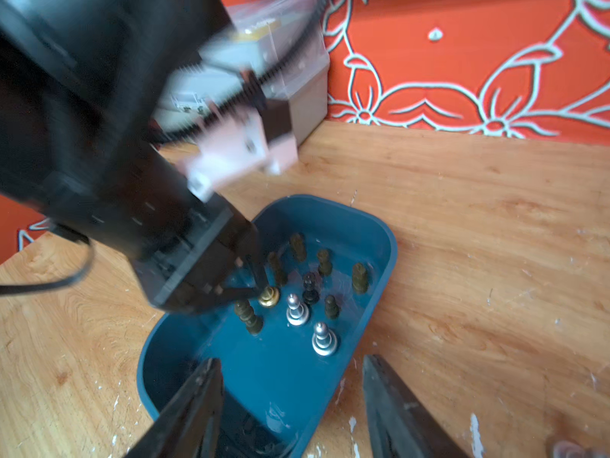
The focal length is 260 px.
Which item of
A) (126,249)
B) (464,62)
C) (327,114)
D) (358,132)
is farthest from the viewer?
(327,114)

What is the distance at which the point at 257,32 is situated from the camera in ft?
1.209

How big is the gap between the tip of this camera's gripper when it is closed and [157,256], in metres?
0.099

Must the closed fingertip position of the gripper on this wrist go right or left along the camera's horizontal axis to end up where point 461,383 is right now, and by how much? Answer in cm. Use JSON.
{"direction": "right", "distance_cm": 13.7}

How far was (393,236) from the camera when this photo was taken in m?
0.259

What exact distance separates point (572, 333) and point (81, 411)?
18.97 inches

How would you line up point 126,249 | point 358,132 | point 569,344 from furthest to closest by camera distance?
point 358,132
point 569,344
point 126,249

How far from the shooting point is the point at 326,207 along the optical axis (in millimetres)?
311

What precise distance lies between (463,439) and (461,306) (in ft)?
0.352

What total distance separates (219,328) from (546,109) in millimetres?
561

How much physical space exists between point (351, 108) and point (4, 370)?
702mm

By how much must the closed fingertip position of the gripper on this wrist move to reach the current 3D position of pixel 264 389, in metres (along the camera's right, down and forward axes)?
(-0.035, 0.094, 0.151)

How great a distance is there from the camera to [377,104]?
54.5 centimetres

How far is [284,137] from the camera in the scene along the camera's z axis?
0.637 feet

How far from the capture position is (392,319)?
0.272 meters

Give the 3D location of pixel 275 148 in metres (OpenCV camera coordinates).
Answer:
(-0.023, -0.056, 0.189)

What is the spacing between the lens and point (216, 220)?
0.150 m

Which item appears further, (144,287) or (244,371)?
(244,371)

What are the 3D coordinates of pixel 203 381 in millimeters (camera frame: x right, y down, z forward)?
(-32, 44, 79)

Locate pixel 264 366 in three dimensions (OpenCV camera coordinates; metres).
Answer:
(-0.042, 0.129, 0.261)

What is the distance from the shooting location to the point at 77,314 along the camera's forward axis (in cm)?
34.9

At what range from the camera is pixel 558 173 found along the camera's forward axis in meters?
0.363

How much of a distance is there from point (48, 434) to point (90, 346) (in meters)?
0.084

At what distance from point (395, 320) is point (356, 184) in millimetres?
218

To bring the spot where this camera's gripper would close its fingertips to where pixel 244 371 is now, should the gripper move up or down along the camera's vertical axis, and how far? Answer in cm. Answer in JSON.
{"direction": "down", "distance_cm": 8.6}

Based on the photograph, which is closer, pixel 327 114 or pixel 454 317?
pixel 454 317

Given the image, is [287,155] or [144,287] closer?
[144,287]
